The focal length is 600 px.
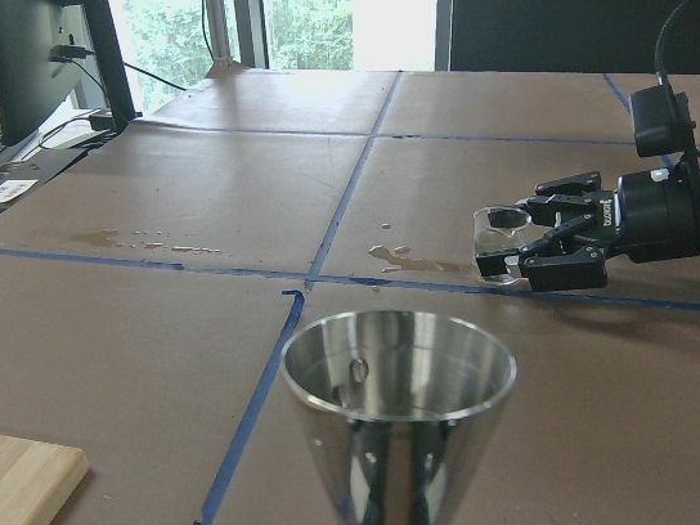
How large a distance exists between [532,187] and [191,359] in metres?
0.46

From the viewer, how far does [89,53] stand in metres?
1.01

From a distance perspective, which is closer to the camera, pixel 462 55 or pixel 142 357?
pixel 142 357

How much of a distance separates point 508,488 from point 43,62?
2.889 ft

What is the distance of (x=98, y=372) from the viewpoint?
18.13 inches

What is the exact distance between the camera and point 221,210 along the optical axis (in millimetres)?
699

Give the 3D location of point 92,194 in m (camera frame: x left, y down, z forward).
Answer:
(0.323, -0.085, 0.745)

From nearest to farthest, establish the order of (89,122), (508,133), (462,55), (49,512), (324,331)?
(324,331)
(49,512)
(508,133)
(89,122)
(462,55)

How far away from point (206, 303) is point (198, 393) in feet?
0.38

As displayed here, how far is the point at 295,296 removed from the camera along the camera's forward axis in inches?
21.29

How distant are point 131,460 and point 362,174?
1.592ft

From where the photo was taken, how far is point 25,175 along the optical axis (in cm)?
89.5

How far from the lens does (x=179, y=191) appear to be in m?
0.75

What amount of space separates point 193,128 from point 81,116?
39.8 cm

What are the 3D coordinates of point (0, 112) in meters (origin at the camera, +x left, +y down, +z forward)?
(0.457, -0.196, 0.774)

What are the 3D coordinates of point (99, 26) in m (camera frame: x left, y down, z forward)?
(0.412, -0.389, 0.973)

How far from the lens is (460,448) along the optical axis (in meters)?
0.19

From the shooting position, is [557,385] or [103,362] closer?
[557,385]

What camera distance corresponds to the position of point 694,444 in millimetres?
383

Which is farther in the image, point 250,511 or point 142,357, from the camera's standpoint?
point 142,357

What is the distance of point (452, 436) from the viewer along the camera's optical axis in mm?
182

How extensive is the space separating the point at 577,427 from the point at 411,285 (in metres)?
0.20

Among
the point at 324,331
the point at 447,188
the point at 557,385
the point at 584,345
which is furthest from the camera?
the point at 447,188
